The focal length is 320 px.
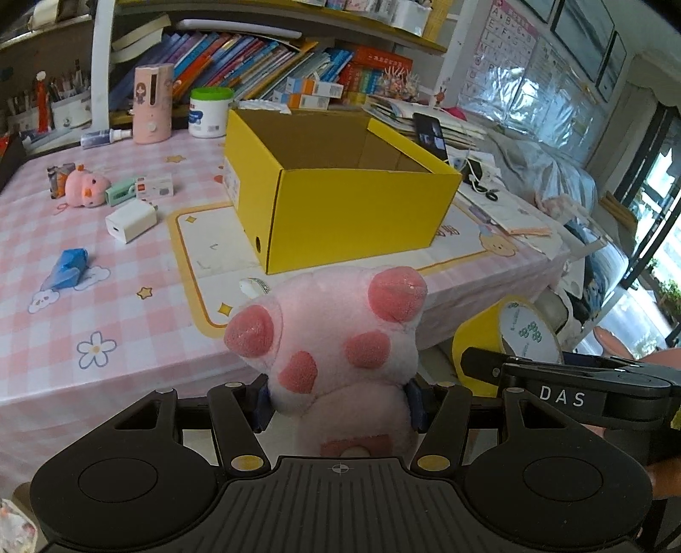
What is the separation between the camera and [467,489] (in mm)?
50

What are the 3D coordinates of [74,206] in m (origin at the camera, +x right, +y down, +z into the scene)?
(-0.383, -0.124, 0.323)

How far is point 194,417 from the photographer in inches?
3.40

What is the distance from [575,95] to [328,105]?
89.58 inches

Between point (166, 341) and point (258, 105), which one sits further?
point (258, 105)

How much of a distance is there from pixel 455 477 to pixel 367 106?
95.4cm

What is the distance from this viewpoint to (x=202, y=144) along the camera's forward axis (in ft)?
1.758

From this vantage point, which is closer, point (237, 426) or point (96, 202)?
point (237, 426)

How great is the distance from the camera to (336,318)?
10.9cm

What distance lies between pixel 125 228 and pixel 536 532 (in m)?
0.392

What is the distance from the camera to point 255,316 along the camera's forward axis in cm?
10.8

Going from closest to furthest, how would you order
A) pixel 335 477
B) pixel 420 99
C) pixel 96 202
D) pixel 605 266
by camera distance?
1. pixel 335 477
2. pixel 96 202
3. pixel 420 99
4. pixel 605 266

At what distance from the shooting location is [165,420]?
7.2 cm

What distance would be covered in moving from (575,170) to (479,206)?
2.430 meters

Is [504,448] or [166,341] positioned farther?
[166,341]

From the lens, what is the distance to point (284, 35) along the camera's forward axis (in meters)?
0.593

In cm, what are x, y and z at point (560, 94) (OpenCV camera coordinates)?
(156.1, -142.5, 152.9)

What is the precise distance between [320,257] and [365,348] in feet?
0.804

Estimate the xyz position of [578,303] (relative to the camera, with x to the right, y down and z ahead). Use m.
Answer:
(0.953, 0.041, 1.029)

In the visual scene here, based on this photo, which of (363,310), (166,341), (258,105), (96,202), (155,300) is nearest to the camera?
(363,310)

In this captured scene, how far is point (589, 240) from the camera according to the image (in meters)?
1.134

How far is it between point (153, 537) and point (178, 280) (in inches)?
11.43

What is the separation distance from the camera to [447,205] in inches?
15.12
